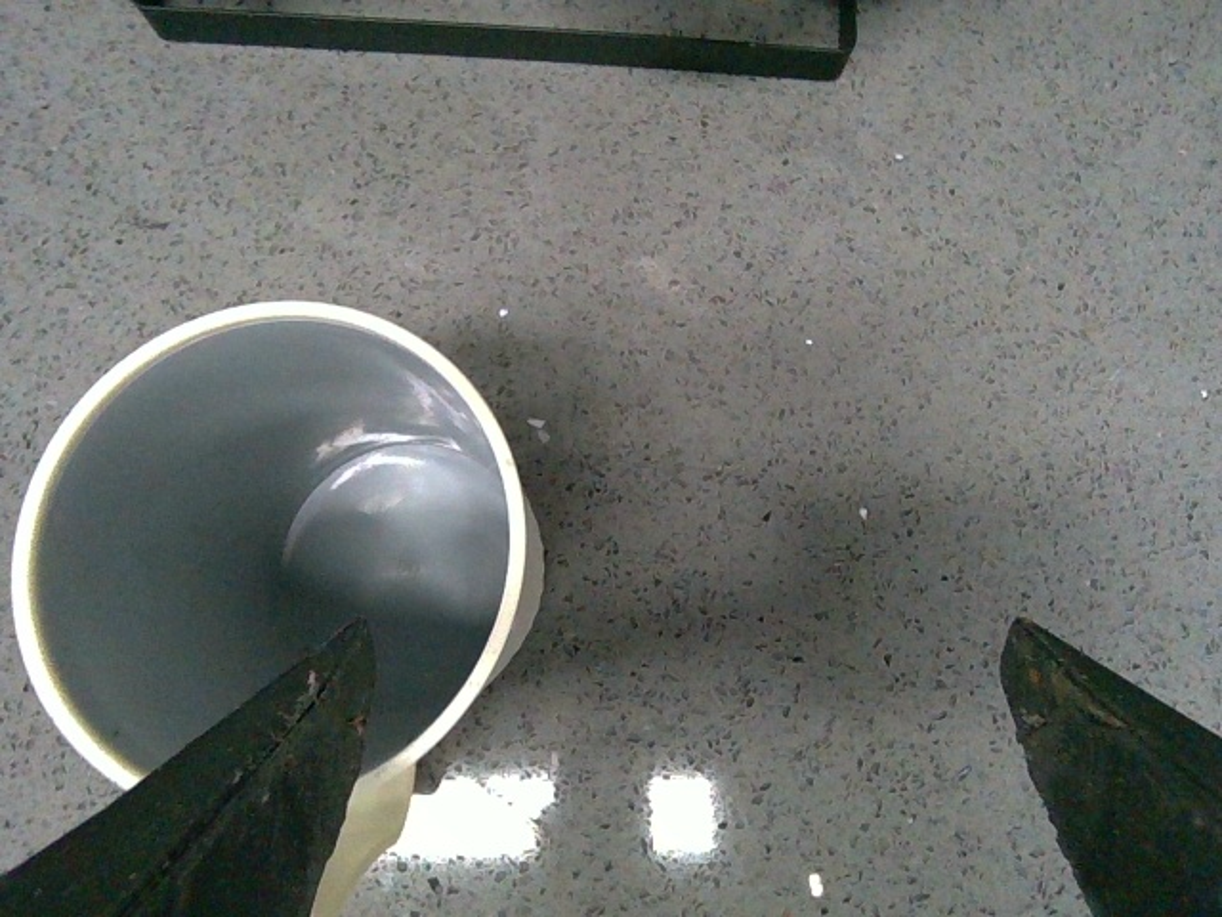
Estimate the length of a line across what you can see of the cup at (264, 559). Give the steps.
Physical size ≈ 8.1 cm
Endpoints: (60, 426), (476, 697)
Size in the image = √((476 − 60)² + (697 − 426)²) = 496 px
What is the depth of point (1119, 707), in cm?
8.0
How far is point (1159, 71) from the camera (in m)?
0.256
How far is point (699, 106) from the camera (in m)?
0.246
